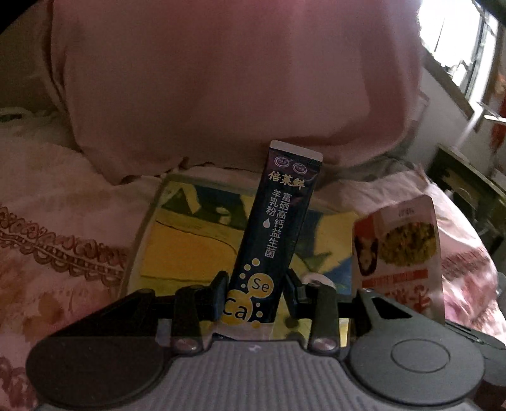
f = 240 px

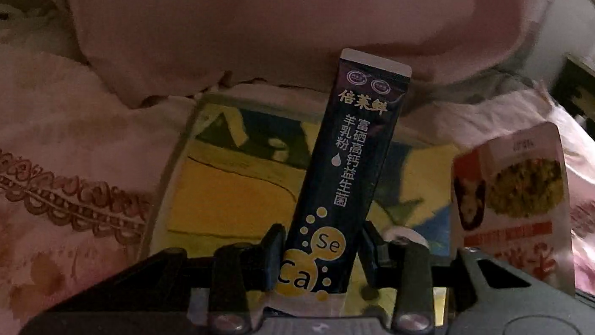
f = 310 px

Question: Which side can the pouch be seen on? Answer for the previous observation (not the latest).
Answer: right

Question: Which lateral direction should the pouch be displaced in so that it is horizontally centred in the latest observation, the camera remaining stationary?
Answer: left

